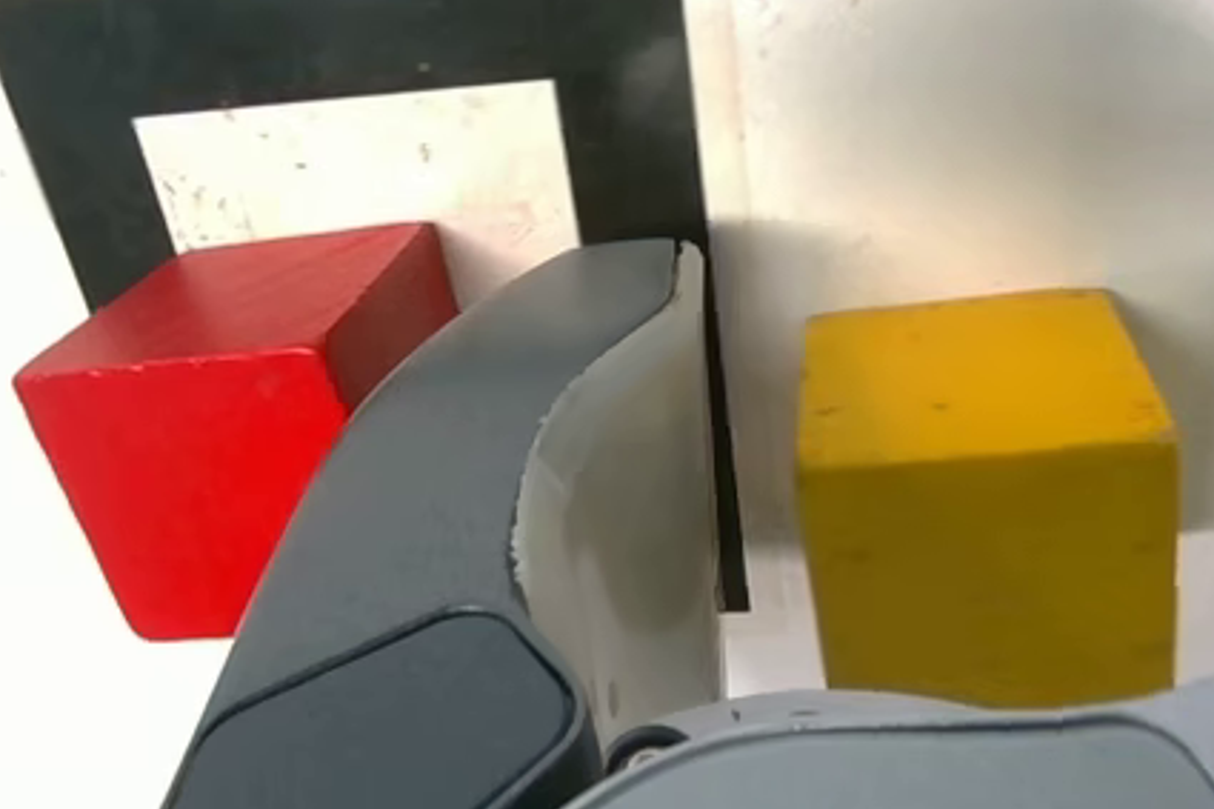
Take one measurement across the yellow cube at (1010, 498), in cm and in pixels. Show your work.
Physical span ≈ 4.0 cm
Opposite edges: (798, 498), (1178, 498)
Span in the image = 1178 - 798 = 380 px
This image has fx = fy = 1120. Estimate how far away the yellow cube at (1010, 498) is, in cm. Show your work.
Distance from the camera = focal length * physical span / span in the image = 1120 * 4.0 / 380 = 11.8 cm
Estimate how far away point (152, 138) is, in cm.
15.6
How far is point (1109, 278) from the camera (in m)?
0.148
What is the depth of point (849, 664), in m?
0.129
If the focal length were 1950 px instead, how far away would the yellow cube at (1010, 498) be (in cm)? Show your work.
Distance from the camera = focal length * physical span / span in the image = 1950 * 4.0 / 380 = 20.5 cm
